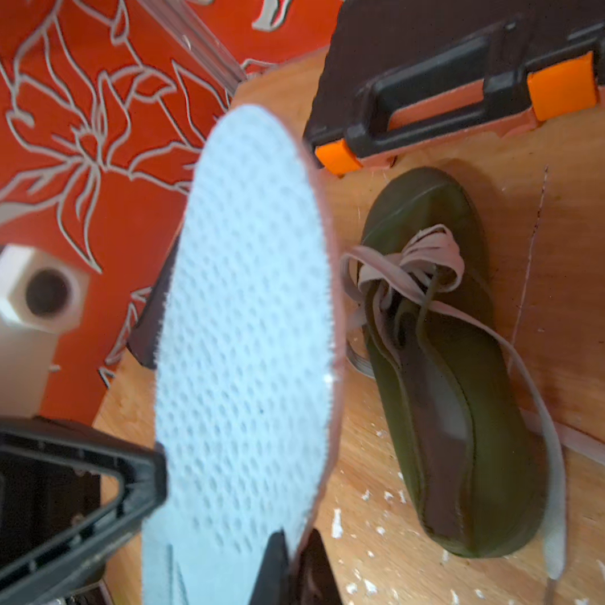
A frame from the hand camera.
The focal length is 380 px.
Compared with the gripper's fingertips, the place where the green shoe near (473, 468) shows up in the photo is higher.
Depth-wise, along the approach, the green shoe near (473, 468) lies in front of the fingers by 0.086 meters.
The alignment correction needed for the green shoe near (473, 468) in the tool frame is 0.090 meters to the right and 0.058 meters down.
